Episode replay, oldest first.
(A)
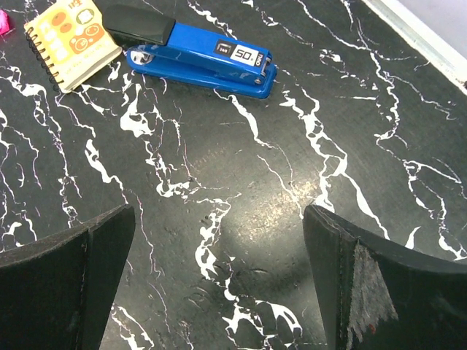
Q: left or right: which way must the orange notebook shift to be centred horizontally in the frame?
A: right
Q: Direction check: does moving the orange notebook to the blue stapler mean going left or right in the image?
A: right
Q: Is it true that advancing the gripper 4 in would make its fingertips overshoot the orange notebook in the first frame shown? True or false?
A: false
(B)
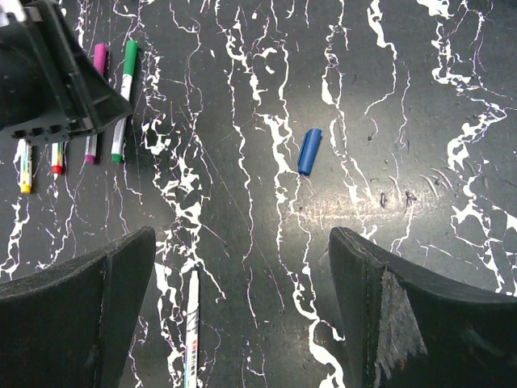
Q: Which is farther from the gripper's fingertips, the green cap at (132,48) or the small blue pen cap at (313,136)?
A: the green cap
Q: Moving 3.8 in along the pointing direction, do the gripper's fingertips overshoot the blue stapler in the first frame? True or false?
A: false
